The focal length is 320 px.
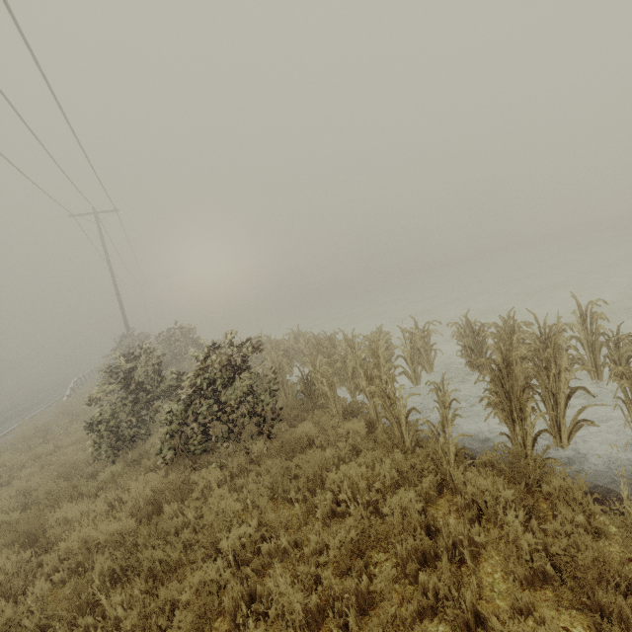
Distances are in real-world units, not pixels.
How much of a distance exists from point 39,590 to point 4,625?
0.51m

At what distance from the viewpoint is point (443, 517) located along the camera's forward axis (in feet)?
13.1

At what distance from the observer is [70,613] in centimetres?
380

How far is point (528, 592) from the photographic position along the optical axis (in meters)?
2.85

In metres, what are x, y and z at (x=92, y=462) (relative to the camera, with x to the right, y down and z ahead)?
(-5.99, 3.93, 8.46)

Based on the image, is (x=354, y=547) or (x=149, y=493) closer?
(x=354, y=547)

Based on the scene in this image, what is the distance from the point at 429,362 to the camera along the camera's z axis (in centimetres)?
958

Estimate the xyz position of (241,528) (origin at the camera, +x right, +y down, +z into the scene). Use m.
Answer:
(-1.00, 2.86, 4.24)

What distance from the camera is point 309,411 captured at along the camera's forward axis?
838 centimetres

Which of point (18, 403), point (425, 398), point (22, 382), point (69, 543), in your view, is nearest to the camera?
point (69, 543)

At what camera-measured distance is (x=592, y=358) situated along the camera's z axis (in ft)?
21.6

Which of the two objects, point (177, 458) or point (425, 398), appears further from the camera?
point (425, 398)

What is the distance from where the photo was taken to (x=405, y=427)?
18.1 ft

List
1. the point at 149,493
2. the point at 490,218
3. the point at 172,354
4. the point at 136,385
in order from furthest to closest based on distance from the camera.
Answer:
1. the point at 490,218
2. the point at 172,354
3. the point at 136,385
4. the point at 149,493

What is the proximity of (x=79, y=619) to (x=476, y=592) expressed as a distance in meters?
4.65

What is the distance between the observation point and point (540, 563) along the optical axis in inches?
118

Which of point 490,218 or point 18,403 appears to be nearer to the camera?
point 18,403

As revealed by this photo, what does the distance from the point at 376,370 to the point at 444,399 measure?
4.62ft

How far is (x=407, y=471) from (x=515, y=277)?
2635cm

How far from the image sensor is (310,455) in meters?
5.62

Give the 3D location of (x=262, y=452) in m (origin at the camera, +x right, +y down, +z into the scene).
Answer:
(-1.11, 2.82, 6.52)

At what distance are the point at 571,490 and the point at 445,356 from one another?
7.87m
